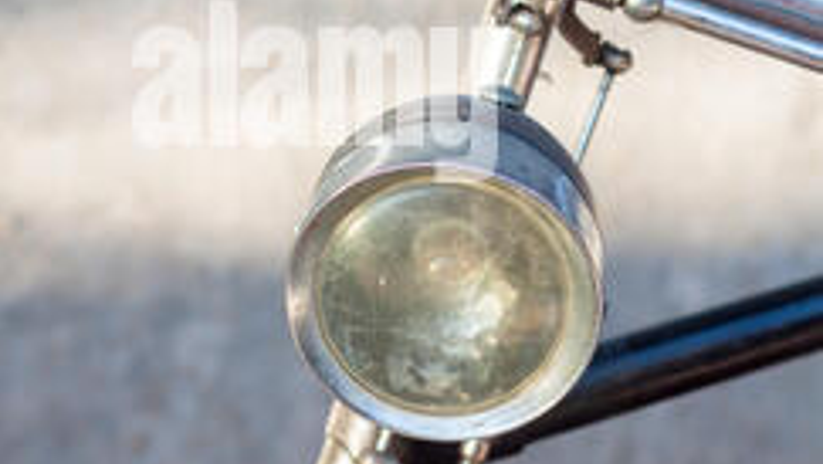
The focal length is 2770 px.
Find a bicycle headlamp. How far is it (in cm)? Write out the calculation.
Position in the image: (448, 272)
Edges: (435, 438), (462, 99)
Apparent span = sqrt((462 - 435)**2 + (438 - 99)**2) = 340 px
Real span ~ 10.3 cm
Depth = focal length * real span / apparent span = 2770 * 10.3 / 340 = 83.9 cm
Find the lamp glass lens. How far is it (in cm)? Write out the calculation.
Position in the image: (445, 292)
Edges: (316, 299), (570, 286)
Apparent span = sqrt((570 - 316)**2 + (299 - 286)**2) = 254 px
Real span ~ 7.7 cm
Depth = focal length * real span / apparent span = 2770 * 7.7 / 254 = 84.0 cm
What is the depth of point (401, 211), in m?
0.833
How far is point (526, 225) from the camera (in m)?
0.830
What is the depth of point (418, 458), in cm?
97.7
